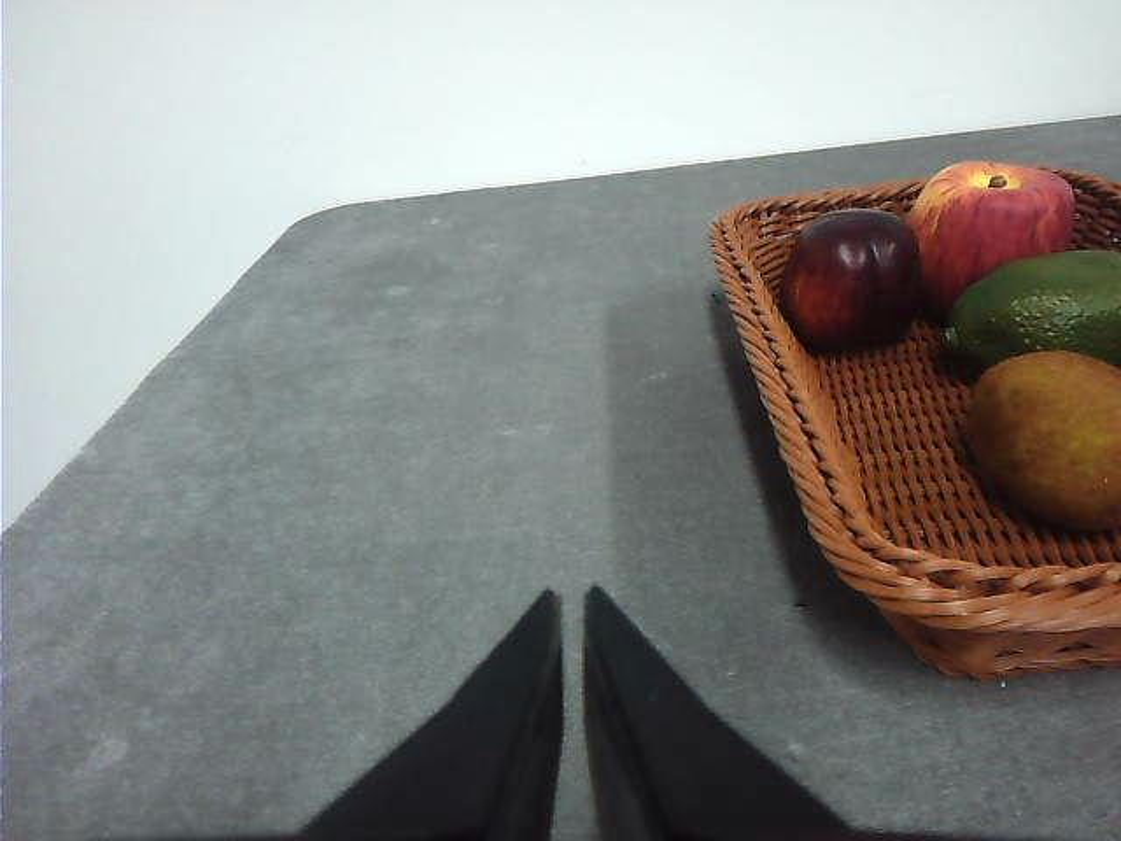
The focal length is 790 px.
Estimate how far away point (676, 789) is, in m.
0.072
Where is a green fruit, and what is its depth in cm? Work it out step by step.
Location: (1044, 412)
Opposite edges: (1043, 351), (1043, 519)
Span in pixels = 519 - 351 = 168 px
Physical span ≈ 5.9 cm
Depth = focal length · physical span / span in pixels = 790 · 5.9 / 168 = 27.7 cm
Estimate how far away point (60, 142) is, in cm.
70.0
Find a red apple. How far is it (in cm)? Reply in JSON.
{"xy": [983, 214], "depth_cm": 34.6}
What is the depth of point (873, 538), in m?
0.209
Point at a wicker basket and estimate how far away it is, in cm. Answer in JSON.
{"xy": [990, 591], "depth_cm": 19.6}
